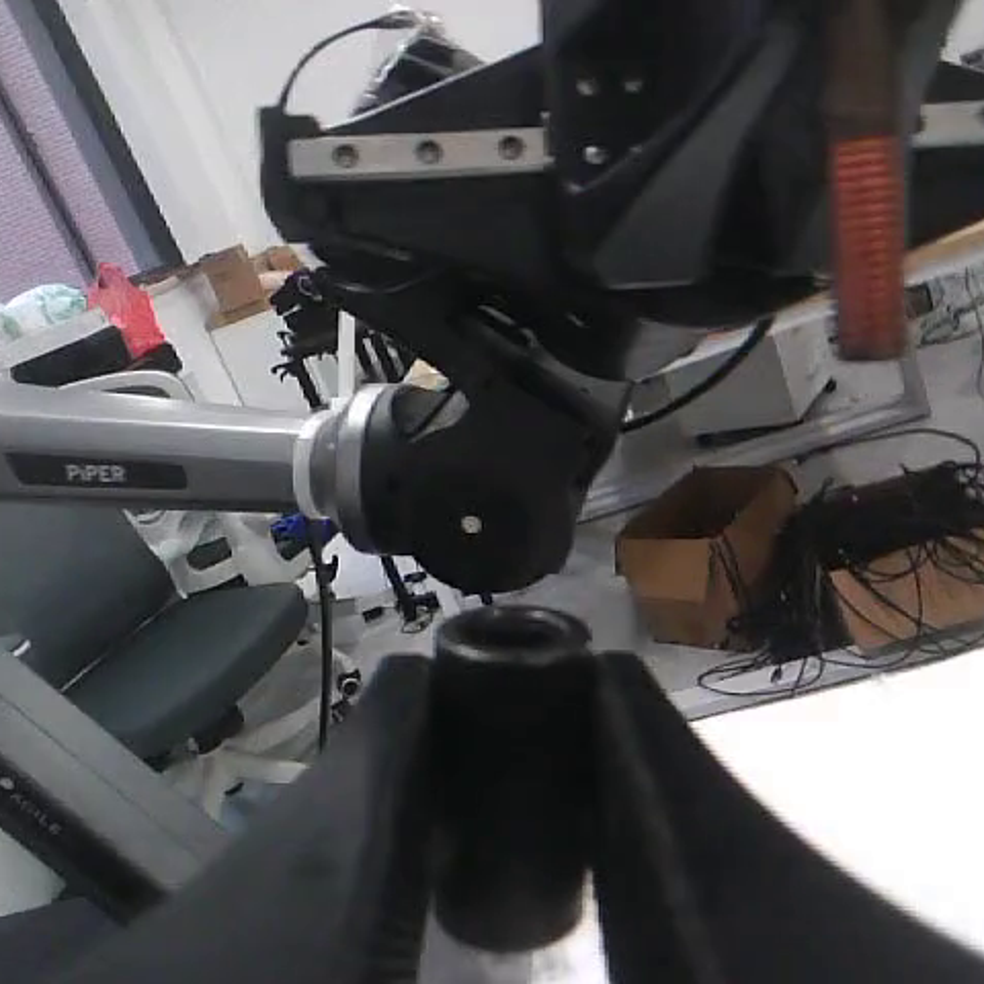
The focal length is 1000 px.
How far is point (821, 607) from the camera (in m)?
1.955
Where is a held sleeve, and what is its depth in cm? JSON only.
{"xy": [511, 642], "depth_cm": 10.7}
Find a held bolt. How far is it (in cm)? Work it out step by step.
Position in the image: (868, 228)
Edge pixels: (830, 181), (905, 179)
Apparent size = sqrt((905 - 830)^2 + (181 - 179)^2) = 75 px
Physical size: about 1.1 cm
Depth = focal length * physical size / apparent size = 1000 * 1.1 / 75 = 14.7 cm
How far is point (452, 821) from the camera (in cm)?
10.7
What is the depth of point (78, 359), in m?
3.023
